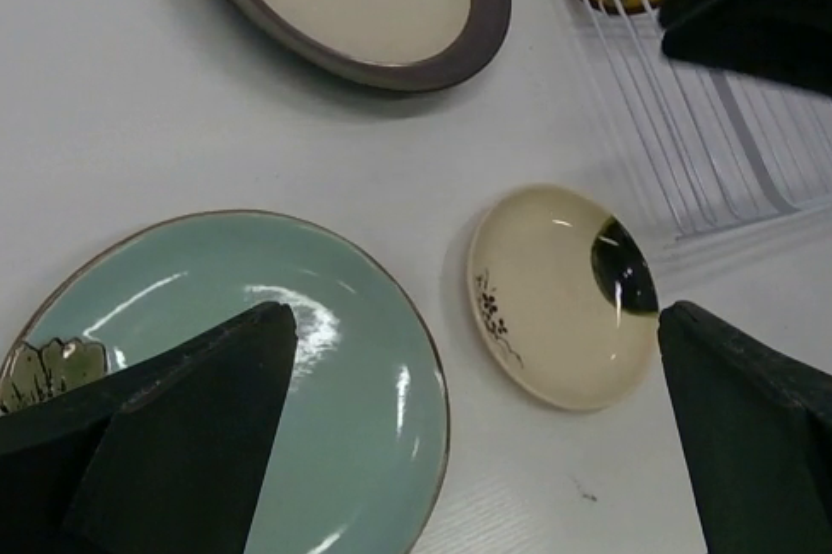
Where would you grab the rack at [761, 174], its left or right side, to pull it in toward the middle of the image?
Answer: Left.
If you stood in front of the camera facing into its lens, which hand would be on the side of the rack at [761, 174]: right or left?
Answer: Left.
